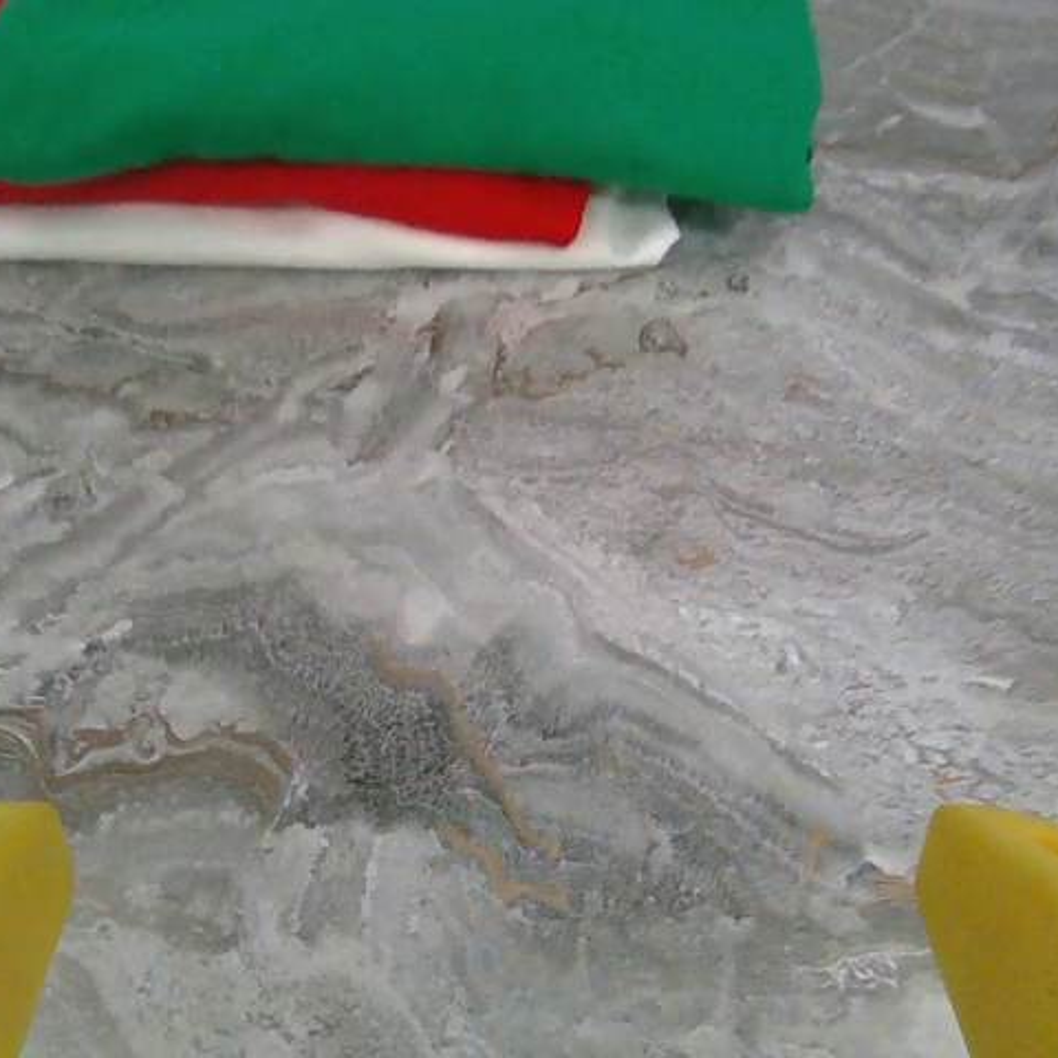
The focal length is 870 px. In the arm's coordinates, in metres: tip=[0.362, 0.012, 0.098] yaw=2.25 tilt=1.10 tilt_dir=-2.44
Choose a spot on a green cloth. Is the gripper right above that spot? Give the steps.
Green cloth: pixel (675, 98)
Spot straight below the gripper: (512, 988)
Offset right in the image: about 0.050 m
Offset up in the image: about 0.207 m
Image right, in the arm's axes = (cos(yaw), sin(yaw)) = (cos(2.25), sin(2.25)) = (-0.628, 0.778)
Image up, in the arm's axes = (-sin(yaw), cos(yaw)) = (-0.778, -0.628)
Move = offset right * image right + offset up * image up = 0.050 * (-0.628, 0.778) + 0.207 * (-0.778, -0.628) = (-0.192, -0.091) m
Goal = tip + move = (0.362, 0.012) + (-0.192, -0.091) = (0.170, -0.079) m
Length of the move = sqrt((-0.192)^2 + (-0.091)^2) = 0.212 m
Lined up (within 0.02 m)? 0.212 >= 0.02, so no
